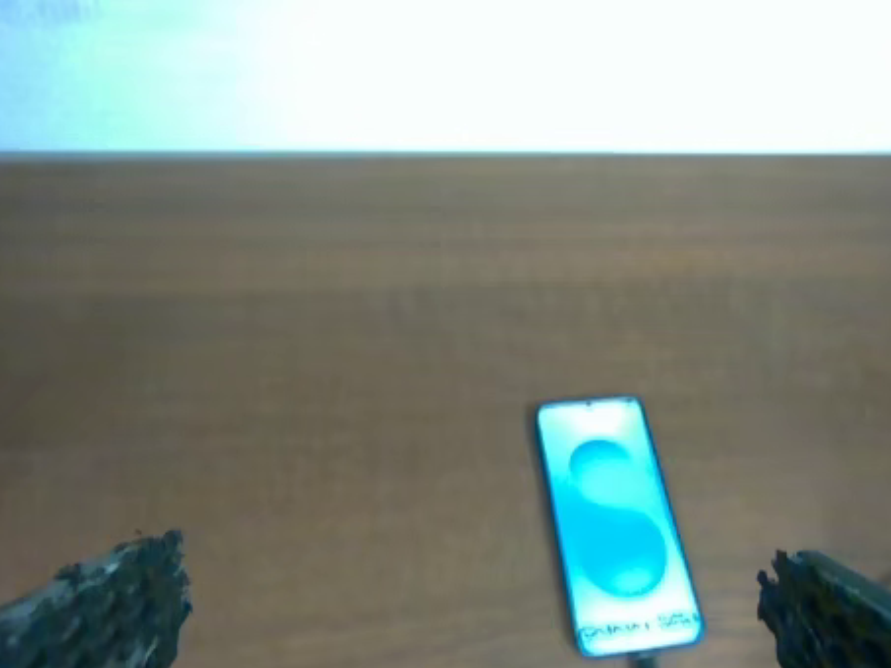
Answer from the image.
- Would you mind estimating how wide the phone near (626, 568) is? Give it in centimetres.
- 7.5 cm.
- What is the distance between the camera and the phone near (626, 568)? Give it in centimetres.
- 38.6 cm.
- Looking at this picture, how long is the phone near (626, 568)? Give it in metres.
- 0.159 m.
